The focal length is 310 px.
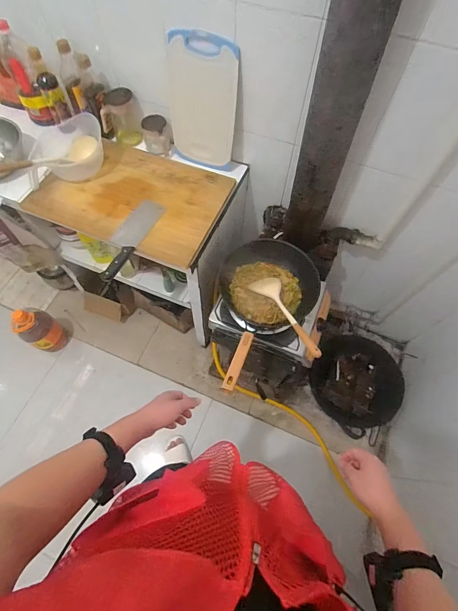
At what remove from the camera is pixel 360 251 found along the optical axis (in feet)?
3.861

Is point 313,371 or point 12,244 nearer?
point 12,244

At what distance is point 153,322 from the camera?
1.678 meters

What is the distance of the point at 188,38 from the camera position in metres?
0.822

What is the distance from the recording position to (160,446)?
1394 millimetres

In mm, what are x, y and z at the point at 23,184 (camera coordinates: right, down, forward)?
(-647, -380, 979)

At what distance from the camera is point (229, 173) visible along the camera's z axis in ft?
3.453

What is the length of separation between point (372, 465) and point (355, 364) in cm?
97.1

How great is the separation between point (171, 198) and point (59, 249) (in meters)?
0.644

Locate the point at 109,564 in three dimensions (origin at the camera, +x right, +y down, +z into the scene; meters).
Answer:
(-0.098, 0.213, 0.256)

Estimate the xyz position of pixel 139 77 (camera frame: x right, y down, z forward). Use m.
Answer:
(-0.280, -0.714, 0.976)

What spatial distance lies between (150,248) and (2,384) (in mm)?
1485

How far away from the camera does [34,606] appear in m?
0.200

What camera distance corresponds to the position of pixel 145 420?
1.804ft

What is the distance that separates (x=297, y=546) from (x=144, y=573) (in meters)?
0.231

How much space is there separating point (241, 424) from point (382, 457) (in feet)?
2.140

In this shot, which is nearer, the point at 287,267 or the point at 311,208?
the point at 311,208

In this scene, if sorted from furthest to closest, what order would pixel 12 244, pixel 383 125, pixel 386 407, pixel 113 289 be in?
pixel 113 289 > pixel 386 407 > pixel 12 244 > pixel 383 125

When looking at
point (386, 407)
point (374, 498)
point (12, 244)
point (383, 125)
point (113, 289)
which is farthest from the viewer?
point (113, 289)

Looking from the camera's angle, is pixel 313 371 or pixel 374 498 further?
pixel 313 371

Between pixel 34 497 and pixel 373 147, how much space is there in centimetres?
103.1

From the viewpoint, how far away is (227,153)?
994 millimetres

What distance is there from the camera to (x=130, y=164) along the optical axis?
3.436 ft
